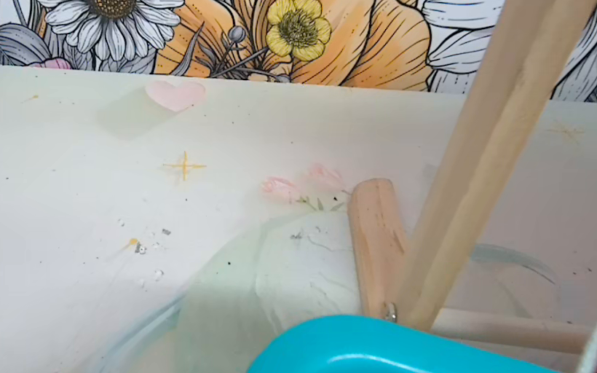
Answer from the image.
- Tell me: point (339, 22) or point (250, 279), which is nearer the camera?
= point (250, 279)
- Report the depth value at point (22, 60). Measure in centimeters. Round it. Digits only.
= 41
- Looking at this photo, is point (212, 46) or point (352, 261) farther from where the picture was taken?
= point (212, 46)
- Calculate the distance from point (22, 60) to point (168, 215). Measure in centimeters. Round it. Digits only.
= 23
